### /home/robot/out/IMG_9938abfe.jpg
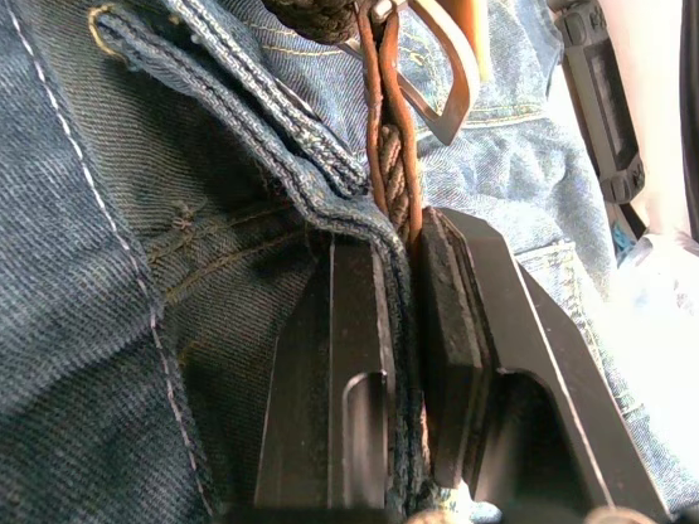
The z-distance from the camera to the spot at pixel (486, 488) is 0.069m.
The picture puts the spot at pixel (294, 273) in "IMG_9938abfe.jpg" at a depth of 0.100m.
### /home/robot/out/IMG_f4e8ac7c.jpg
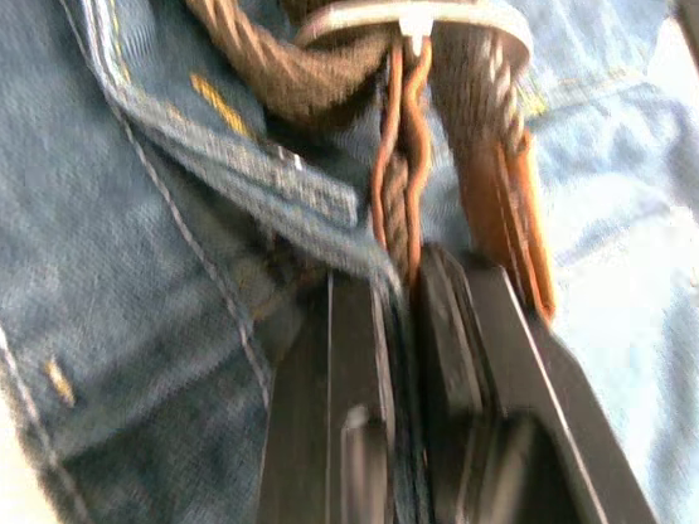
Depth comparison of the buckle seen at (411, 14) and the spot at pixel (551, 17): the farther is the spot at pixel (551, 17).
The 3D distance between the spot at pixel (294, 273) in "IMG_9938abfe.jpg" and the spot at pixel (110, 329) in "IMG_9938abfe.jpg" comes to 0.036m.
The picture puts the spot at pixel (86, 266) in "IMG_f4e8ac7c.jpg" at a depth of 0.086m.
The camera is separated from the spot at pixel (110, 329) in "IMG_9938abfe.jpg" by 0.075m.
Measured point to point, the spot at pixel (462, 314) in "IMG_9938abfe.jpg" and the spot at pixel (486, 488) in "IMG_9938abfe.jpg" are 0.024m apart.
